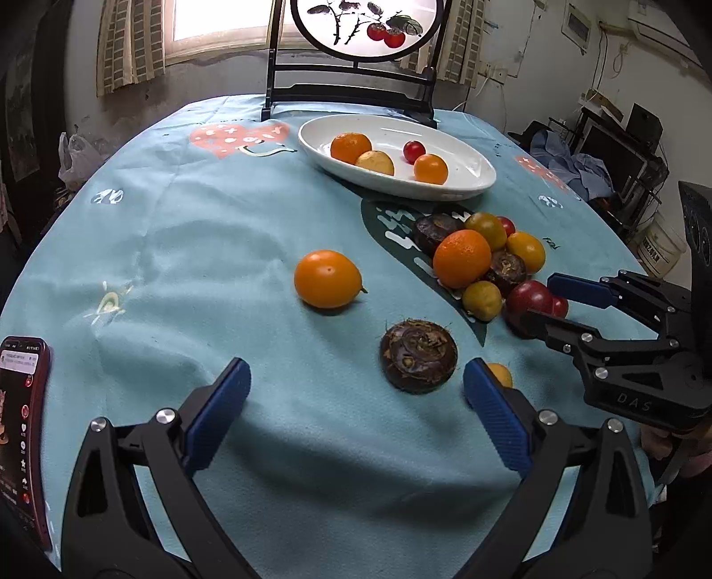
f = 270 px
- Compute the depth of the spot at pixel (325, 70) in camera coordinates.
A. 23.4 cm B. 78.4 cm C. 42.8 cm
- C
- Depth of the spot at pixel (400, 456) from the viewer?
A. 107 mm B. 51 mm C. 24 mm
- A
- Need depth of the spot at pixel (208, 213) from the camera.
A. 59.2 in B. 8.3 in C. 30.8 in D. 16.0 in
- B
